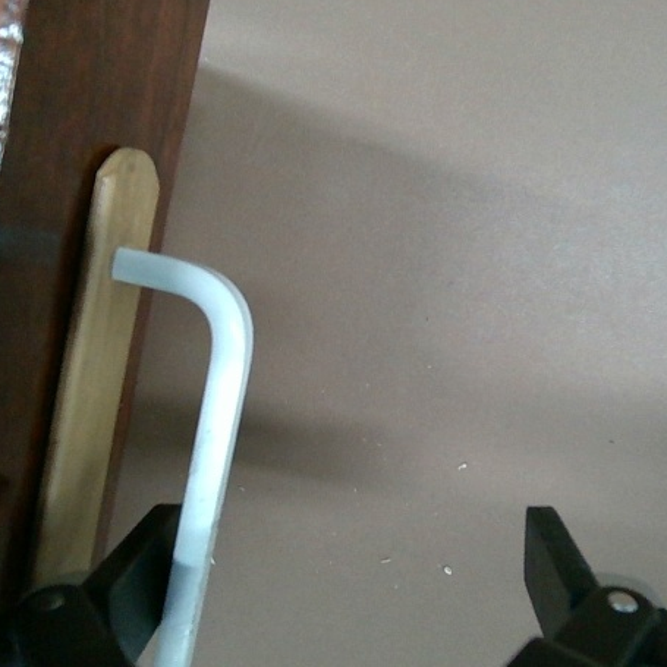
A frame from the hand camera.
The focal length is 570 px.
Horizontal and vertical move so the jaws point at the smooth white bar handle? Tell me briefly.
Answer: Just 38mm to the left and 76mm up.
